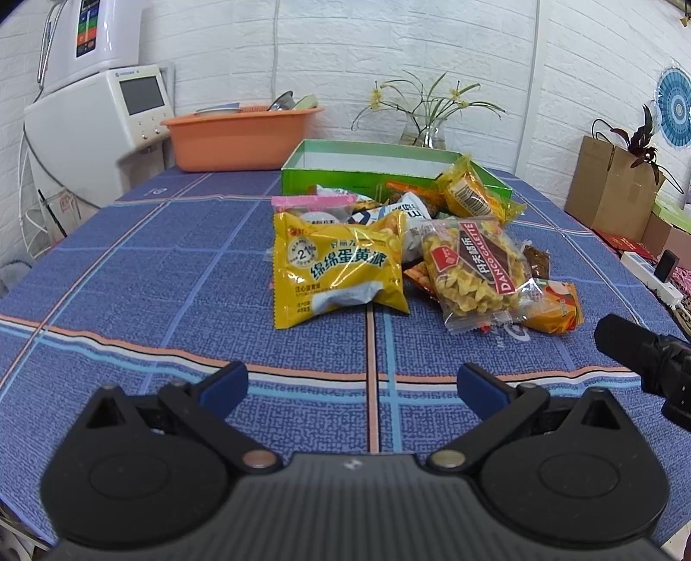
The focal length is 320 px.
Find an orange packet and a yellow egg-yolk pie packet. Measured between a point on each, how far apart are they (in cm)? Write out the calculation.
Orange packet: at (555, 307), depth ≈ 23.3 cm
Yellow egg-yolk pie packet: at (337, 272), depth ≈ 23.6 cm
Gap across the image ≈ 18.3 cm
Depth gap = 23.6 − 23.3 = 0.3 cm
Distance = √(gap across the image² + depth gap²) = √(18.3² + 0.3²) = 18.3 cm
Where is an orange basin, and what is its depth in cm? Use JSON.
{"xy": [242, 138], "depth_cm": 51.9}
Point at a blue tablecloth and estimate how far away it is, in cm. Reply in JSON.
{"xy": [173, 281], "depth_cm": 27.1}
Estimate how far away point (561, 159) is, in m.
0.749
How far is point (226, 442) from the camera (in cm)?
6.3
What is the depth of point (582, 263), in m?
0.369
